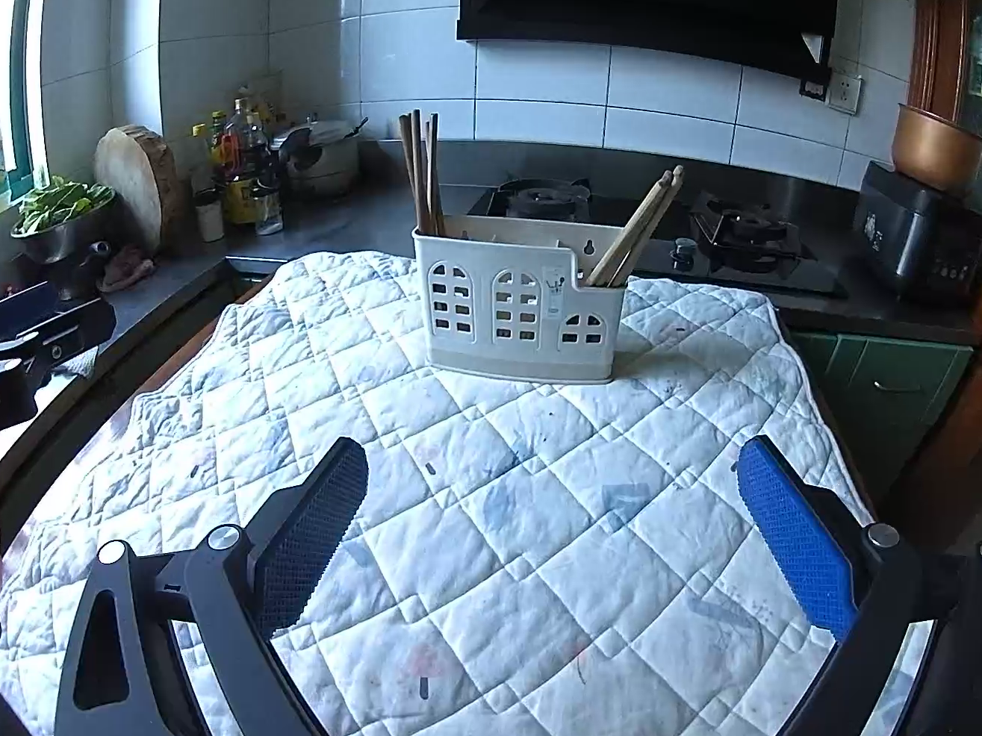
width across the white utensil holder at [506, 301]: 18.4 cm.
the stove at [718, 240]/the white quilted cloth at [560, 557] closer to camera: The white quilted cloth.
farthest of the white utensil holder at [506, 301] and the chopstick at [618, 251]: The white utensil holder.
